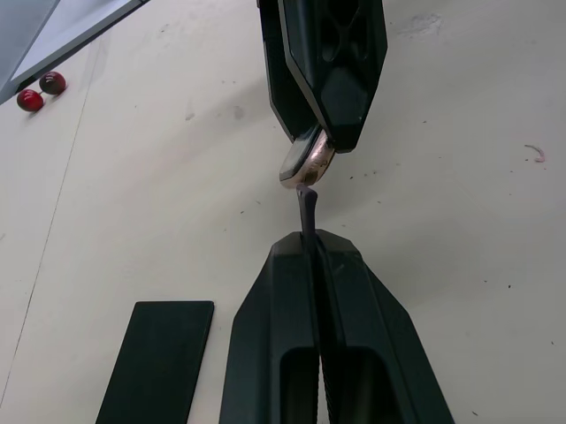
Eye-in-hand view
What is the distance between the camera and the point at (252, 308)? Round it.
Its depth is about 7 centimeters.
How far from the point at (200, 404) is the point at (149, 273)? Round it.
Approximately 9 centimeters.
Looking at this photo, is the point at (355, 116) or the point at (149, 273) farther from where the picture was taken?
The more distant is the point at (149, 273).
